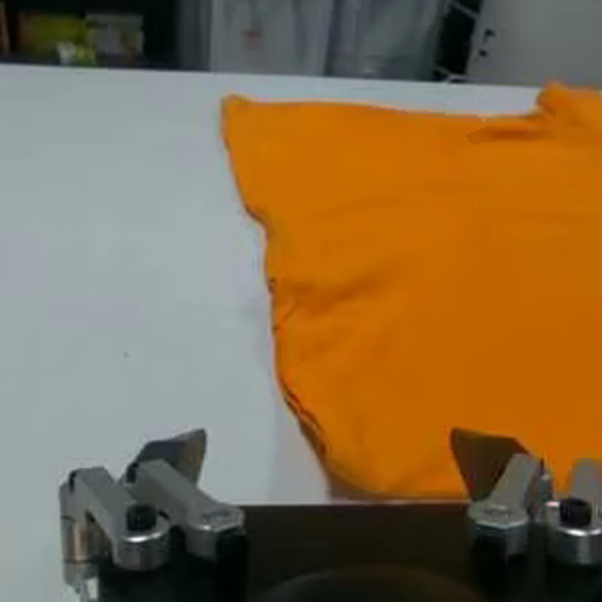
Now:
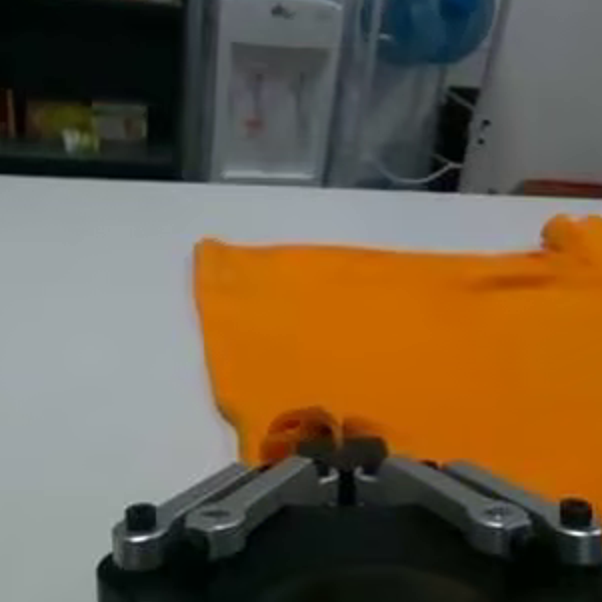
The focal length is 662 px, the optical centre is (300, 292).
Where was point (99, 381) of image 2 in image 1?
[108, 235]
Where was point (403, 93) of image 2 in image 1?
[404, 2]
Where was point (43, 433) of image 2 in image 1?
[58, 275]
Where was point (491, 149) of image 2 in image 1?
[494, 61]
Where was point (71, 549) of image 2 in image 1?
[90, 364]
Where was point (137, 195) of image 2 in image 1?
[137, 80]
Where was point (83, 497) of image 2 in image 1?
[99, 325]
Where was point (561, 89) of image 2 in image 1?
out of view
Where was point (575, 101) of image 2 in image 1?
[581, 10]
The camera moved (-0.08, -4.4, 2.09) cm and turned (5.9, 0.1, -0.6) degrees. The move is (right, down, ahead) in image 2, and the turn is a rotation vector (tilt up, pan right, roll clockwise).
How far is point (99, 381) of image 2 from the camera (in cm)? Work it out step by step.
Match in image 1: (108, 235)
Lens distortion: small
Without the rotation = (108, 235) rotated by (-5.9, -0.1, 0.6) degrees = (108, 301)
Parallax in y = 301 − 381 = -80 px
Pixels from centre = 301 − 292 = 9 px
Depth = (focal length × move down − pixels from centre × move ahead) ÷ parallax = (662 × (-4.4) − 9 × 2.09) ÷ (-80) = (-2912.8 − 18.81) ÷ (-80) = -2931.61 ÷ (-80) = 36.6 cm
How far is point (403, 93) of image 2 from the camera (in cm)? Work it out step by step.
Match in image 1: (404, 2)
Lens distortion: small
Without the rotation = (404, 2) rotated by (-5.9, -0.1, 0.6) degrees = (401, 81)
Parallax in y = 81 − 93 = -12 px
Pixels from centre = 81 − 292 = -211 px
Depth = (focal length × move down − pixels from centre × move ahead) ÷ parallax = (662 × (-4.4) − (-211) × 2.09) ÷ (-12) = (-2912.8 − (-440.99)) ÷ (-12) = -2471.81 ÷ (-12) = 206.0 cm
